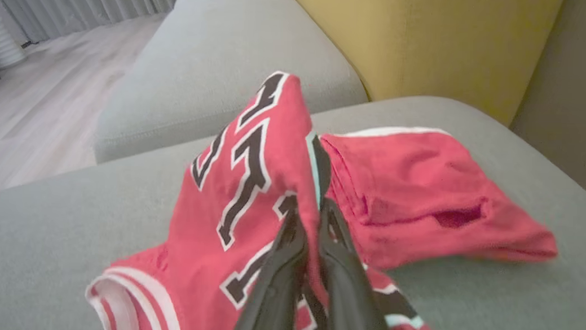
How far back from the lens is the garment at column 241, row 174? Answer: 10.8 centimeters
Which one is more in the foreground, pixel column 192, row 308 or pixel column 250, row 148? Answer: Pixel column 250, row 148
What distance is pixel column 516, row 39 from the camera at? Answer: 45.3 centimeters
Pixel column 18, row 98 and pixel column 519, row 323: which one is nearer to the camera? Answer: Pixel column 519, row 323
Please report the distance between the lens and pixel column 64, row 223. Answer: 29.3 centimeters
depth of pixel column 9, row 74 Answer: 240.8 centimeters
